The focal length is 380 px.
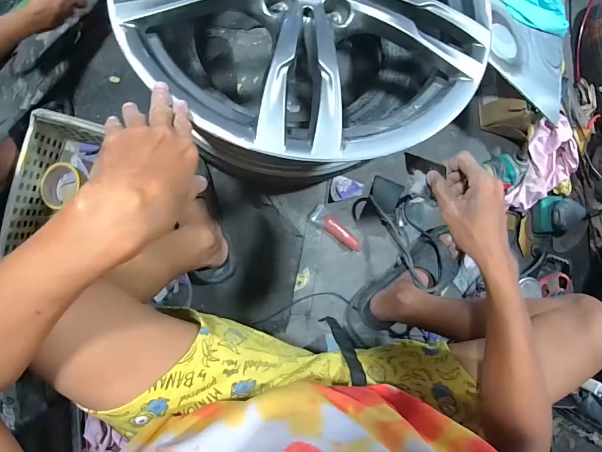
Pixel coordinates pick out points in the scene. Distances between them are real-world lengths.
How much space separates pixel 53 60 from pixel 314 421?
859 millimetres

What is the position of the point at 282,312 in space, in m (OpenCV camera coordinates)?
(-0.037, 0.177, 0.762)

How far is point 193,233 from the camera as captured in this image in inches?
22.73

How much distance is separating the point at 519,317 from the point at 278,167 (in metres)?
0.433

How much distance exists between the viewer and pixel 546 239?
0.842 meters

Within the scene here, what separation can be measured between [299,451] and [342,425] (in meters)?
0.060

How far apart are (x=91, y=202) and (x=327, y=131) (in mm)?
249

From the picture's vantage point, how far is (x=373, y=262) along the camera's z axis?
0.786m

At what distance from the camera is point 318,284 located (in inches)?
30.27

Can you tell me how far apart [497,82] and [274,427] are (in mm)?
778

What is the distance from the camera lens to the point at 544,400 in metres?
0.321

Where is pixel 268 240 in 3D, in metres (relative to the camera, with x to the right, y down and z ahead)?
(-0.064, 0.028, 0.736)

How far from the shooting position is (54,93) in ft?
2.223

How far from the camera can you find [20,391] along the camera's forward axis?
1.263ft

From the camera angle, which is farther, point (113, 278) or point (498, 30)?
point (498, 30)

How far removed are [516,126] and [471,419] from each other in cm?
61.6

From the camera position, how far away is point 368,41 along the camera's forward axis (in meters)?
0.745

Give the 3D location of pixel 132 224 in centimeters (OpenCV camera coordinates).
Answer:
(-10.1, 0.0, 21.3)

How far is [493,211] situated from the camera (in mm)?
383
